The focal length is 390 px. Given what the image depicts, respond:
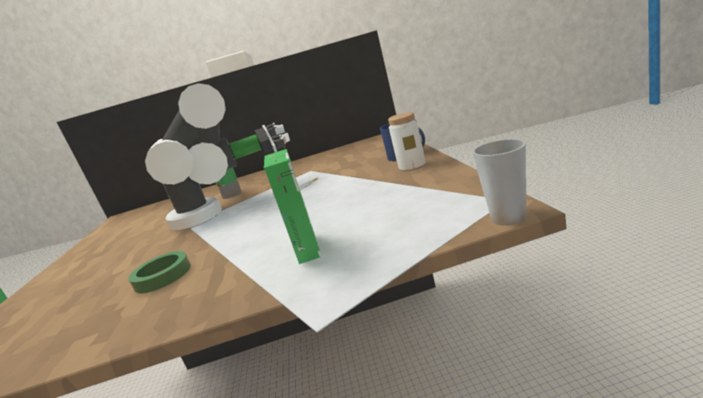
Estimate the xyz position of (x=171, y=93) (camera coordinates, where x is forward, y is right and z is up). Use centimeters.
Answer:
(124.1, -57.6, 33.8)

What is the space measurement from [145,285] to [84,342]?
12.2 centimetres

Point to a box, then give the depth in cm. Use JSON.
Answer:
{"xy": [292, 206], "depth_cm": 58.4}

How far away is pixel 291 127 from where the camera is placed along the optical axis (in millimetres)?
1331

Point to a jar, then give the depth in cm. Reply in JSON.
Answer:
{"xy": [406, 142], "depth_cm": 87.9}

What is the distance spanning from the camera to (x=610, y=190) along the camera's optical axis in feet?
6.488

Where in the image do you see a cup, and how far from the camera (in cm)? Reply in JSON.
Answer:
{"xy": [503, 179], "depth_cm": 52.5}

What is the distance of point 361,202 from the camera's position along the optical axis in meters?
0.797

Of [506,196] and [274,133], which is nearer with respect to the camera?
[506,196]

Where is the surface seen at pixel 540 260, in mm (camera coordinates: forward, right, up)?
(1594, 774, -253)

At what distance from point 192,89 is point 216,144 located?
0.477 ft

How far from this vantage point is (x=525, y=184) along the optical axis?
0.539 m

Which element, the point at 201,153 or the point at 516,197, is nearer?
the point at 516,197

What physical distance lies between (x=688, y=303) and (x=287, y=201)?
52.40 inches

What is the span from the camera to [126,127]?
4.102 feet

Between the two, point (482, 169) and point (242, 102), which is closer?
point (482, 169)

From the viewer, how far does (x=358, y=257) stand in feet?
1.918

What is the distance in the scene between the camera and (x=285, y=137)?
1023 mm

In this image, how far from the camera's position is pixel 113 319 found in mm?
615

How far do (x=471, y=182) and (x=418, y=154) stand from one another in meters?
0.183
